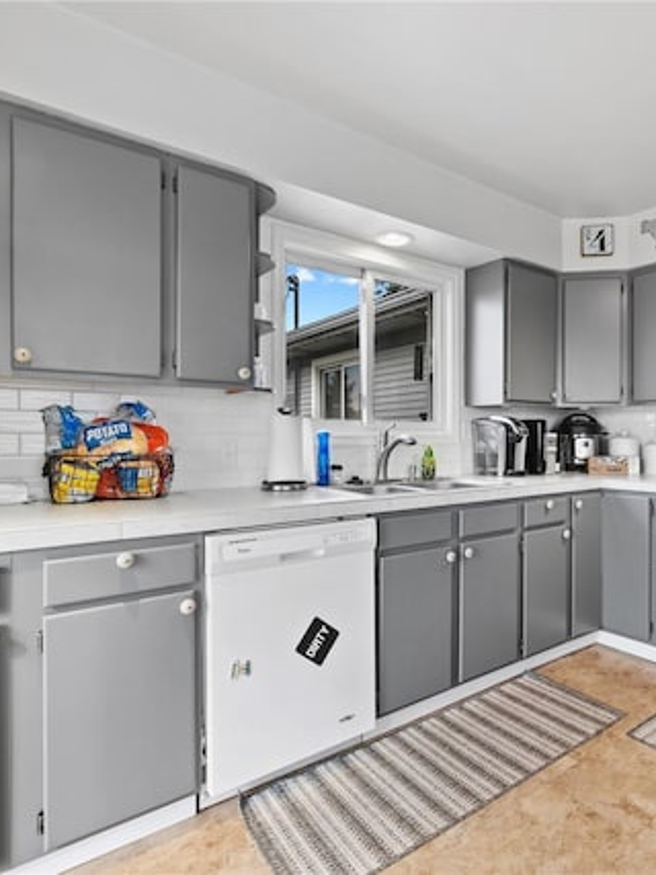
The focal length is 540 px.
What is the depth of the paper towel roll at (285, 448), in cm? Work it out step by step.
Edge pixels: (280, 410), (280, 486)
Real size ≈ 33.1 cm
Apparent size = 486 − 410 = 76 px
Depth = focal length × real size / apparent size = 540 × 33.1 / 76 = 235.2 cm
